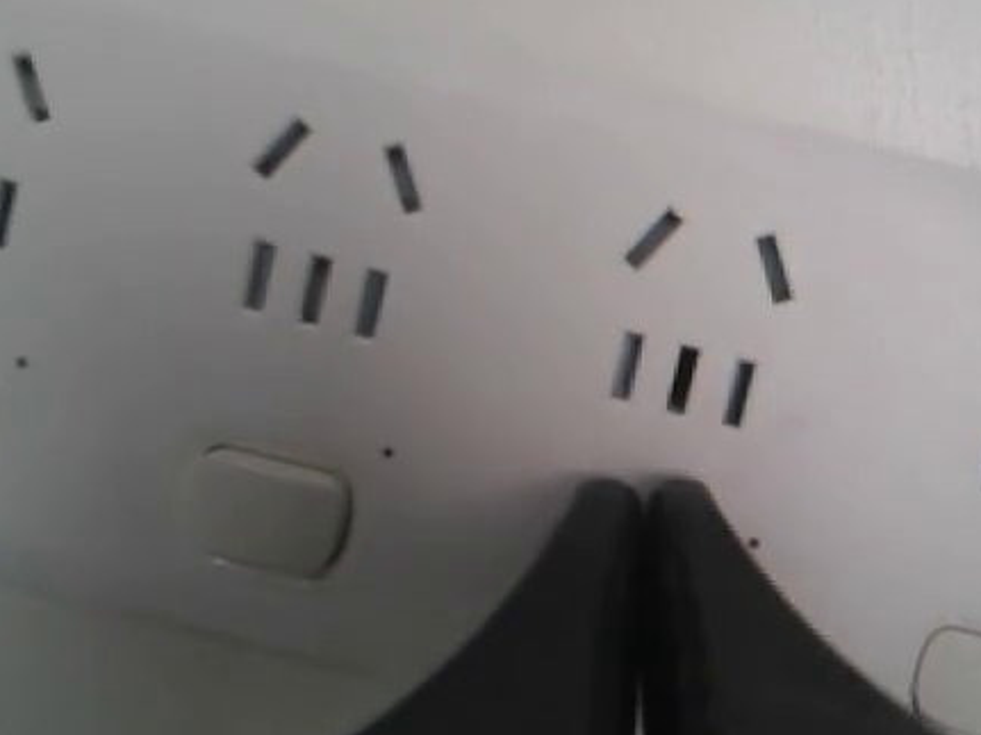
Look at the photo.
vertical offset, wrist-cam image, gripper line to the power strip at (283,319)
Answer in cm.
In the tool frame, the up-or-down offset from the tool line to the power strip at (283,319) is 2.8 cm up.
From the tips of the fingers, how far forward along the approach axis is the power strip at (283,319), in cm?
The approach depth from the fingertips to the power strip at (283,319) is about 1.8 cm.
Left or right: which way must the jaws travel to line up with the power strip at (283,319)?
In this image, the power strip at (283,319) sits on the gripper's left.
